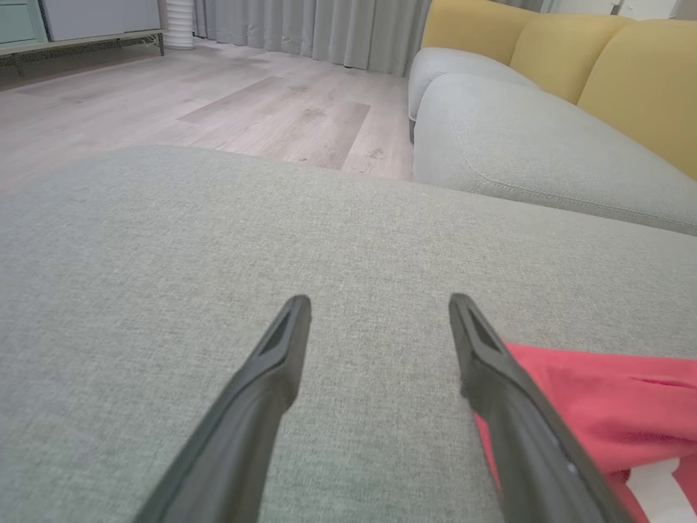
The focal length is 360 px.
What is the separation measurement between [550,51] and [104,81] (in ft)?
7.280

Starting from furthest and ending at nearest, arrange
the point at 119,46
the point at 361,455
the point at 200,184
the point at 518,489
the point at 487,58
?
the point at 119,46
the point at 487,58
the point at 200,184
the point at 361,455
the point at 518,489

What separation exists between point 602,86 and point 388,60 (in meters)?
2.423

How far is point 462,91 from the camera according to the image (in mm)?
1023

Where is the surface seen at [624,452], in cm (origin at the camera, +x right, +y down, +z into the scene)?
(10.8, 7.5, 12.4)

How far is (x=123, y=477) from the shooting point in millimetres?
127

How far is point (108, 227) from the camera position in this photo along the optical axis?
247 millimetres

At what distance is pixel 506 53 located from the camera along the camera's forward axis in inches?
90.59

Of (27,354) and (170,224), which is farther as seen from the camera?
(170,224)

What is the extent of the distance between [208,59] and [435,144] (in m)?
2.444

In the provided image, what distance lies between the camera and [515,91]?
3.597 ft

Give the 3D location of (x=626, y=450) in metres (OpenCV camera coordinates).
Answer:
(0.109, 0.074, 0.125)

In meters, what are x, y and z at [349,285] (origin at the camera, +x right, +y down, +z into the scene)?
(0.001, 0.014, 0.216)

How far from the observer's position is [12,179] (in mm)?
1005

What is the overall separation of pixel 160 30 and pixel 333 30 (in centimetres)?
142.6

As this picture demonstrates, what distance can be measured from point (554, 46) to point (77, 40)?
2350mm

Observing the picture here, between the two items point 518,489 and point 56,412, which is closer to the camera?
point 518,489

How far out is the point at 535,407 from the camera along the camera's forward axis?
0.217 feet

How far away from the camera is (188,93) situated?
6.139 ft

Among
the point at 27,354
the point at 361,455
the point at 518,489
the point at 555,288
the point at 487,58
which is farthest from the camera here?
the point at 487,58

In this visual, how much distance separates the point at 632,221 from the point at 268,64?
2924mm

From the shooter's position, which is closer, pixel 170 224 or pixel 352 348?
pixel 352 348

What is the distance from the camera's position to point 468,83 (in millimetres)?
1141
